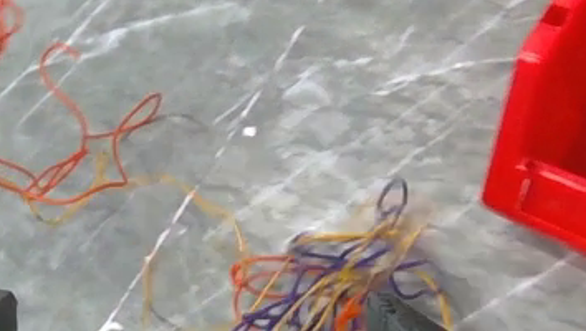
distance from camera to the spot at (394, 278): 31.5 centimetres.
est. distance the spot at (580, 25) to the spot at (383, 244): 12.2 centimetres.
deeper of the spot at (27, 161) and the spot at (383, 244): The spot at (27, 161).
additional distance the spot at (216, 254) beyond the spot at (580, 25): 10.7 centimetres.
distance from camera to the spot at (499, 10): 34.0 centimetres.
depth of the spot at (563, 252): 29.4 centimetres.
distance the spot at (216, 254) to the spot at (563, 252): 15.7 centimetres.
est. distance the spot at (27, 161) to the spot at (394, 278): 24.0 centimetres.
